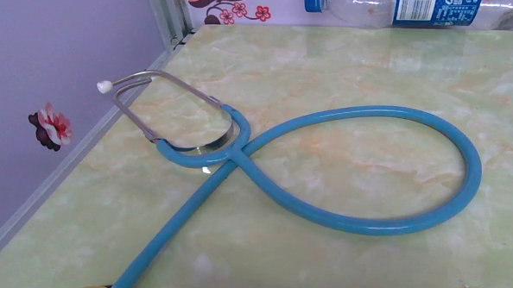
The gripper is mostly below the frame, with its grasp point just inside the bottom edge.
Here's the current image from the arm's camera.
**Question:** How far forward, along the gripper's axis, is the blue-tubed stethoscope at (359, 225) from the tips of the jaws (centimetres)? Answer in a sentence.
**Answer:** Only counting the approach direction, the blue-tubed stethoscope at (359, 225) is forward of the fingertip plane by 8.5 centimetres.

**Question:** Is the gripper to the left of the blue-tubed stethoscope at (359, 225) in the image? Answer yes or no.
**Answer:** yes

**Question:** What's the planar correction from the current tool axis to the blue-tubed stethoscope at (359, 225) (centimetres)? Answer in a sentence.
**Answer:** Aligning the claw with the blue-tubed stethoscope at (359, 225) in the gripper's own frame takes 4.4 centimetres right and 4.4 centimetres down.

